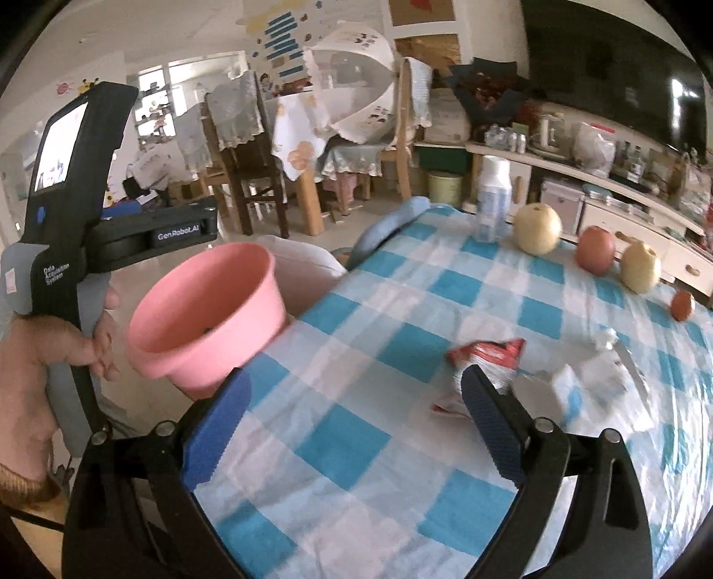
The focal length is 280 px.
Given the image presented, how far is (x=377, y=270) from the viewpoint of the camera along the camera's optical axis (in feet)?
1.19

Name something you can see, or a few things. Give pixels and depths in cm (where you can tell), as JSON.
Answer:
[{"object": "bucket", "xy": [214, 311], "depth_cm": 40.3}, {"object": "white bottle", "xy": [492, 200], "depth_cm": 34.9}, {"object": "apple", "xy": [595, 249]}, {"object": "red snack wrapper", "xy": [485, 356], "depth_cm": 19.9}, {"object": "blue-checked table", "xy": [356, 445], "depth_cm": 18.7}]

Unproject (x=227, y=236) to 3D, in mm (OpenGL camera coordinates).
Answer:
(-896, 398, -1700)

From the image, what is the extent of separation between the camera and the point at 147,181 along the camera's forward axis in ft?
7.02

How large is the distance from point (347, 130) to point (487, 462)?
132.0cm

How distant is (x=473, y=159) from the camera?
1.20m

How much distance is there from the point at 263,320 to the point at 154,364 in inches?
4.88

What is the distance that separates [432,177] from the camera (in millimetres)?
1408

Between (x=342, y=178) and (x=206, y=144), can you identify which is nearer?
(x=206, y=144)

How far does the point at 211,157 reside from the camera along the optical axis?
1.25m

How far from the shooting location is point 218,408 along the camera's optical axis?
8.0 cm

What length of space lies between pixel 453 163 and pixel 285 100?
0.92m

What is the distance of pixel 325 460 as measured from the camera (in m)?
0.18

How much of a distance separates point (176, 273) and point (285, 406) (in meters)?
0.27

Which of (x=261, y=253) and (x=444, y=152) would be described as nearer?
(x=261, y=253)

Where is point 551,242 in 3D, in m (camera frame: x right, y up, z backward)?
(0.282, 0.077, -0.325)

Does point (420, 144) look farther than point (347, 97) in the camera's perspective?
Yes

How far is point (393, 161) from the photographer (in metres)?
1.30
